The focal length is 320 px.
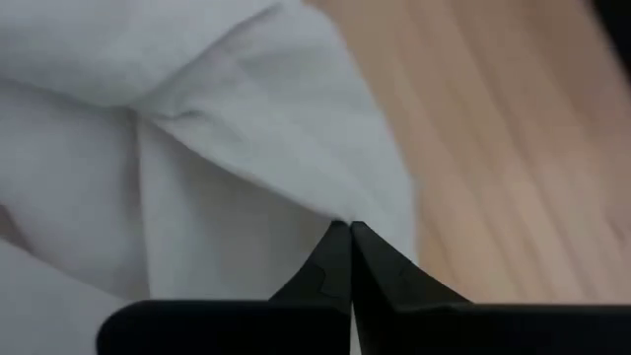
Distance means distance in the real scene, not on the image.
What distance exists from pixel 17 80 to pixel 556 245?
0.319 m

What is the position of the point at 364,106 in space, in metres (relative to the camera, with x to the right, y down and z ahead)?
(0.026, -0.041, 0.180)

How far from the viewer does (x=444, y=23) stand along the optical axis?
0.744 feet

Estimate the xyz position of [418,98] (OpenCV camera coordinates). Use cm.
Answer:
(6.6, -5.4, 21.1)

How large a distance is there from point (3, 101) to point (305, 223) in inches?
5.94

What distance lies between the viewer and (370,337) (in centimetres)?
7.6

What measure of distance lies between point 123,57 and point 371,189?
0.425 feet

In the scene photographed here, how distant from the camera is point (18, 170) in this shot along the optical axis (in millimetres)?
145

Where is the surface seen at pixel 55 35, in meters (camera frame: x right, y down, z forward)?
(-0.109, -0.060, 0.132)

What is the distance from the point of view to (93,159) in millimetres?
154

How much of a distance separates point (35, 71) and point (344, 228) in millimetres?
147

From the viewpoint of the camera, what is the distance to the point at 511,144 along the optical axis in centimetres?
22.4

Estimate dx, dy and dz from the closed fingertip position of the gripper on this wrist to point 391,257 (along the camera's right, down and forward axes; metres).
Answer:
(0.007, 0.000, -0.032)

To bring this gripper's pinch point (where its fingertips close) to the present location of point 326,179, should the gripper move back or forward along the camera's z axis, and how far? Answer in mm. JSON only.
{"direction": "forward", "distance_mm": 42}

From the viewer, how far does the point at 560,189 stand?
0.228 metres

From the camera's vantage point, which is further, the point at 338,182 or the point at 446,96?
the point at 446,96

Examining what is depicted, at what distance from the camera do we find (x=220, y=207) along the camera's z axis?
167mm

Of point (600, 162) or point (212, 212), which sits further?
point (600, 162)

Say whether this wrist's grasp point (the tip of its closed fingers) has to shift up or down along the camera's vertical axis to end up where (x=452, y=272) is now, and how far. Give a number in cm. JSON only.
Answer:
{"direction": "down", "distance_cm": 3.9}

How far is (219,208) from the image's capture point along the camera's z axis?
0.166 meters

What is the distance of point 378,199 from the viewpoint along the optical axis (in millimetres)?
167

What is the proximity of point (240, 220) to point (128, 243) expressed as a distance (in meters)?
0.054

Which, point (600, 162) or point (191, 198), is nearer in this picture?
point (191, 198)

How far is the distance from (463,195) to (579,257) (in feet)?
0.327

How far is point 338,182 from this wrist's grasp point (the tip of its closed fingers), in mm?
47
